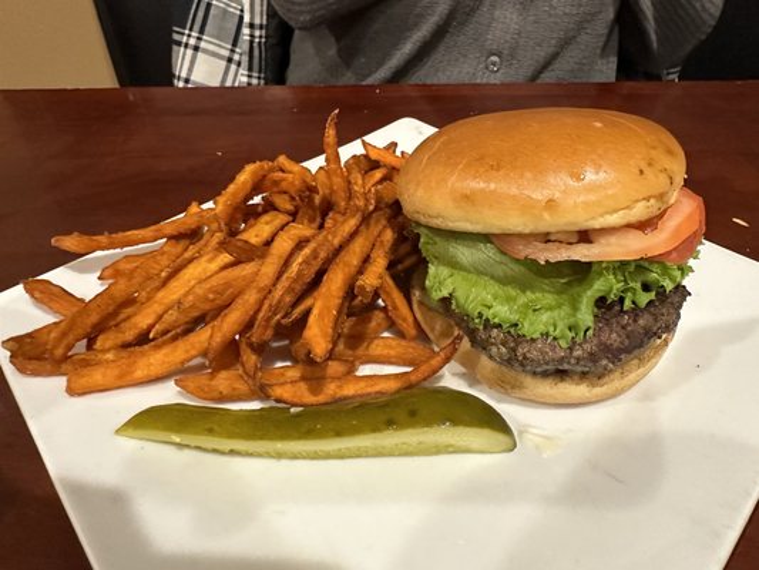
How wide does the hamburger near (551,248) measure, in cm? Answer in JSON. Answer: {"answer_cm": 11.1}
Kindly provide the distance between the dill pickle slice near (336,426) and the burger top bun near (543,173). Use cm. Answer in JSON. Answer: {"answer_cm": 11.4}
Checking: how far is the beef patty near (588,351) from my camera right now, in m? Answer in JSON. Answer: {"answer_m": 0.384}
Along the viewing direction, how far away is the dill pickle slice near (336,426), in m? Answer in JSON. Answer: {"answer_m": 0.374}
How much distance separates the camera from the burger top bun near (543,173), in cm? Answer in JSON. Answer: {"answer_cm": 37.4}
